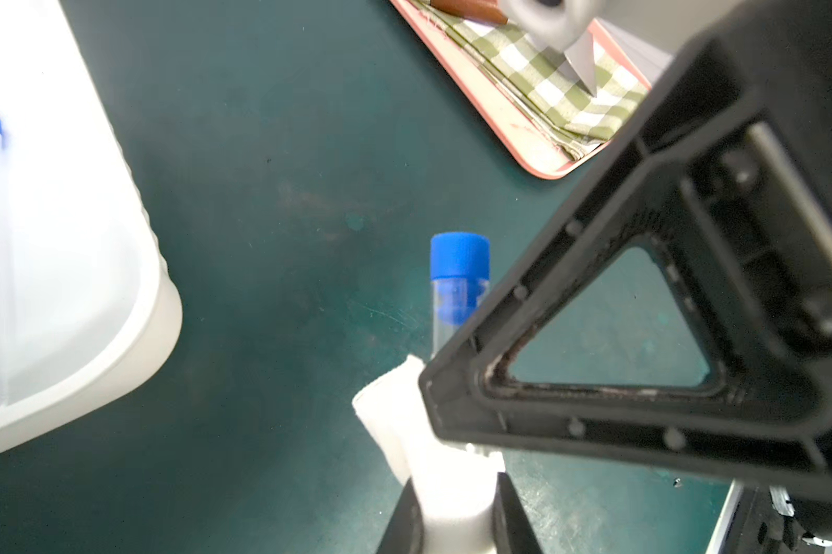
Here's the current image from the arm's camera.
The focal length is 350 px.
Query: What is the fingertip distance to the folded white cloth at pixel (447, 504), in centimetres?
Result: 1.4 centimetres
